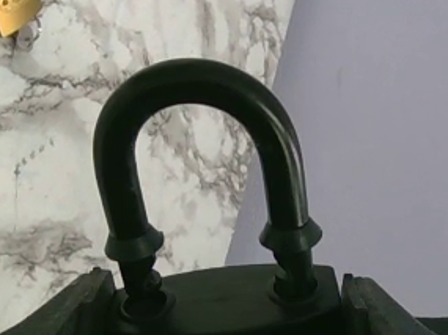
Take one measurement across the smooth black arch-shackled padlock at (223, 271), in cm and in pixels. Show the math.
True span ≈ 4.1 cm
Edges: (124, 278), (313, 265)
Span in pixels = √((313 − 124)² + (278 − 265)²) = 189 px
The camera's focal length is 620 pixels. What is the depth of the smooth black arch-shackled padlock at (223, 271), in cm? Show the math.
Distance from the camera = focal length × true span / span in pixels = 620 × 4.1 / 189 = 13.4 cm
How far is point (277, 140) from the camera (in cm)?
11.6
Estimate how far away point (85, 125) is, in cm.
42.9
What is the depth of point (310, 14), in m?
0.784
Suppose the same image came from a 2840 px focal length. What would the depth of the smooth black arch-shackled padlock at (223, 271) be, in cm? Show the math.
Distance from the camera = focal length × true span / span in pixels = 2840 × 4.1 / 189 = 61.6 cm
